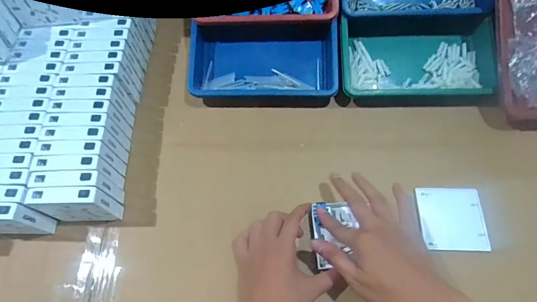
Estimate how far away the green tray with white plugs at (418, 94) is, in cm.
54.4
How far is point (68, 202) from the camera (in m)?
0.438
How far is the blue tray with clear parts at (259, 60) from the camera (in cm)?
55.7
